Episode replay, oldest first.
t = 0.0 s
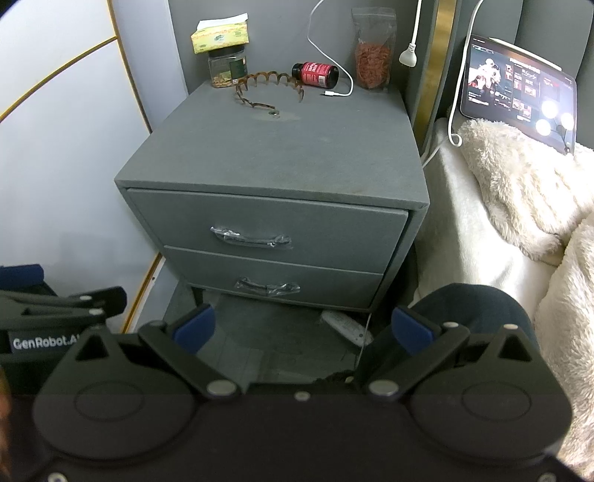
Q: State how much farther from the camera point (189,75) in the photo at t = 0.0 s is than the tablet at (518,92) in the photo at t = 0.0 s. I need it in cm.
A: about 29.3 cm
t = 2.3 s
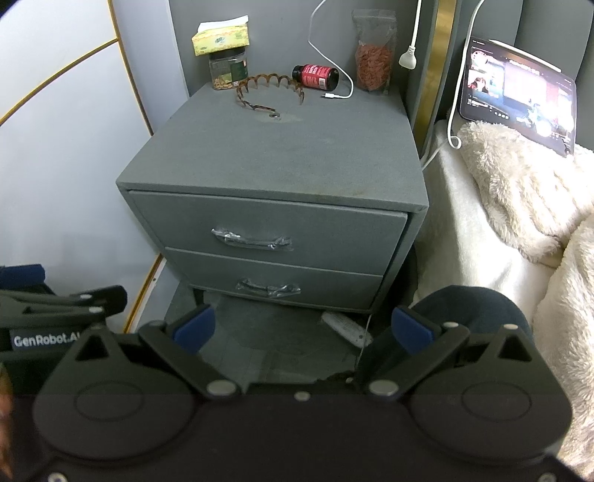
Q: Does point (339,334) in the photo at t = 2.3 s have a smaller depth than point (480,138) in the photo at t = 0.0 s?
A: no
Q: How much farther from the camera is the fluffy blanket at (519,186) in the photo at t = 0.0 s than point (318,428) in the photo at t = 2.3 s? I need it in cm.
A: 23.8 cm
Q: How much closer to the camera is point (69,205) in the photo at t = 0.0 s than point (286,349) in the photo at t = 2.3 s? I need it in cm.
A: 29.6 cm
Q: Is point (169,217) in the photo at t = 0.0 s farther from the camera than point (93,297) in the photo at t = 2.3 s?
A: yes
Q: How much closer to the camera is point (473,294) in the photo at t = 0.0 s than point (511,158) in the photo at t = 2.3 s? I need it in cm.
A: 11.9 cm
